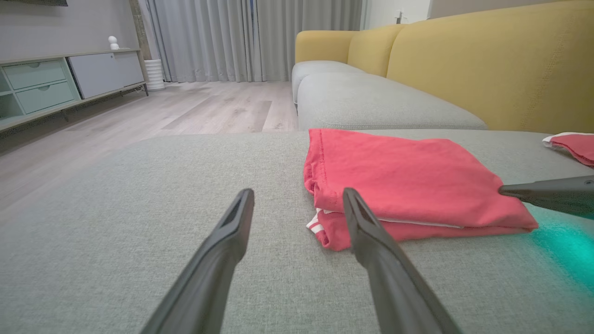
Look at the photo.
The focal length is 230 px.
Please tell me the depth of the point at [443, 90] as seen from the camera. [mm]
Seen from the camera, the point at [443, 90] lies at a depth of 941mm.
Please tell me the depth of the point at [445, 126] as seen from the camera. [mm]
Seen from the camera, the point at [445, 126] lies at a depth of 649mm.
Please tell me the depth of the point at [154, 163] as seen from the camera. [mm]
Seen from the camera, the point at [154, 163] lies at a depth of 340mm.
Please tell me the depth of the point at [549, 219] as seen from the camera. [mm]
Seen from the camera, the point at [549, 219] lies at a depth of 223mm.
Please tell me the depth of the point at [92, 74] as seen from the camera. [mm]
Seen from the camera, the point at [92, 74] lies at a depth of 1785mm.
Please tell me the depth of the point at [322, 87] as seen from the camera. [mm]
Seen from the camera, the point at [322, 87] lies at a depth of 1012mm.
Tell me if the point at [344, 17] is nearer to the camera than 1300mm. (yes/no)
no
